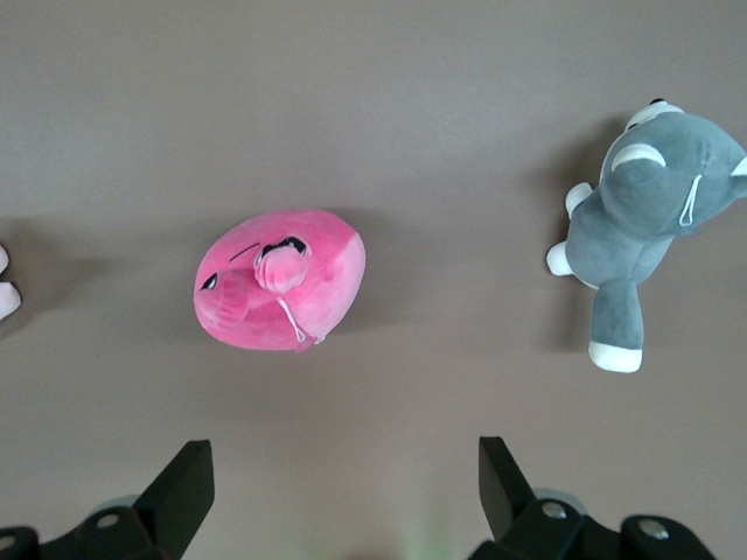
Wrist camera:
If the picture were rotated 90 degrees to the left, would the grey husky plush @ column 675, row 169 sit below or above the toy? above
In Hebrew reading order, which of the grey husky plush or the toy would be read last? the toy
If this photo were turned upside down, which would then appear lower in it: the grey husky plush or the toy? the grey husky plush
